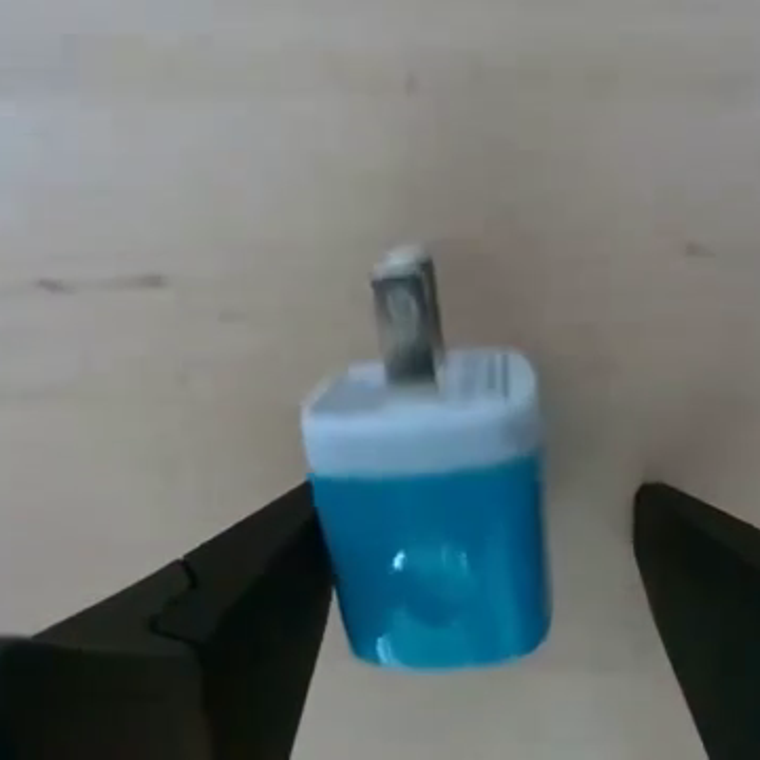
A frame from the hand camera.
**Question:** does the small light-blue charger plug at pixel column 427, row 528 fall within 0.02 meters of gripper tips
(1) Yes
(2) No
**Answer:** 2

